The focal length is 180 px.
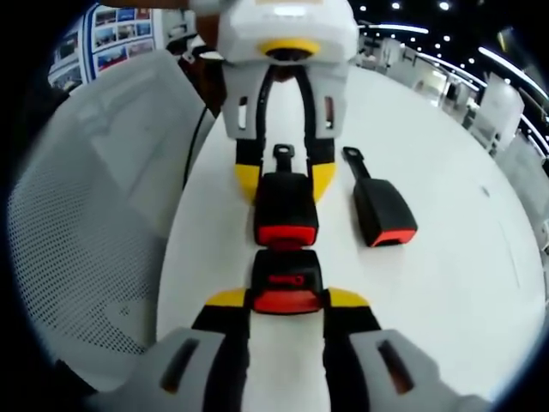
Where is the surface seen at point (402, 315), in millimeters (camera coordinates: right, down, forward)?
(107, 92, 112)

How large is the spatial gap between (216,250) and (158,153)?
148 mm

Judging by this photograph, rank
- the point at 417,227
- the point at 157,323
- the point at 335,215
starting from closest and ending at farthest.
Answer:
the point at 157,323
the point at 417,227
the point at 335,215

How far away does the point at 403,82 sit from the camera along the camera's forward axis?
0.933 m

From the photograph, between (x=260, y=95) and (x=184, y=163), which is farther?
(x=184, y=163)

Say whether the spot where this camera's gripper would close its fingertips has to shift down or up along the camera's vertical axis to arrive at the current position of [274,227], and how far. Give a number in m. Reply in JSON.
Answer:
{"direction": "up", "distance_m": 0.049}

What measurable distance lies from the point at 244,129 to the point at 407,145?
320 millimetres

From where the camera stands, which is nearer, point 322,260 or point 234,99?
point 234,99

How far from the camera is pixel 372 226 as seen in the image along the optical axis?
0.142m

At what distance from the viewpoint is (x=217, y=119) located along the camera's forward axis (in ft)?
1.028

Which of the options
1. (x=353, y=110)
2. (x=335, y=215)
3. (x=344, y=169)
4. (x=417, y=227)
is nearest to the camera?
(x=417, y=227)

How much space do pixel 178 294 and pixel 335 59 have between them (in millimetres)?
217

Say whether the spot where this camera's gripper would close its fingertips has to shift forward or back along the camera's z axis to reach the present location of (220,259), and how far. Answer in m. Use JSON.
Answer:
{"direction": "forward", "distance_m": 0.022}

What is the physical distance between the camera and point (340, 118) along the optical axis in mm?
122

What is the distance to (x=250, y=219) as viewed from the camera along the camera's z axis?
0.173 metres

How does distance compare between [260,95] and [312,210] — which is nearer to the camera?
[260,95]

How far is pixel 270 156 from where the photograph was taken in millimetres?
233

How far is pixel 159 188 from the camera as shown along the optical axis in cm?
18.5

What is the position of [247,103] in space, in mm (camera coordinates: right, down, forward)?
(-24, -79, 116)

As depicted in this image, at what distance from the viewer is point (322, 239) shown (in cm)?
15.9

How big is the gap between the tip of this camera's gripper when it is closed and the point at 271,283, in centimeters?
2.4

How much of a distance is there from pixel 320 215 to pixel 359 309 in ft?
0.363

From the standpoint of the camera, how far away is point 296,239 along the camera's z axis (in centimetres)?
14.1

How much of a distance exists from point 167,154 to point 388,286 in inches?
11.55

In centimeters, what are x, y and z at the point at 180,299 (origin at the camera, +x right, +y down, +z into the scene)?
(-8.4, 7.6, 12.3)

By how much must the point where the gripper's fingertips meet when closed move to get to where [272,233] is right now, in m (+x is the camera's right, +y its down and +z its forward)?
(-0.010, -0.045, 0.010)

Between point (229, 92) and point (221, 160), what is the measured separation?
5.05 inches
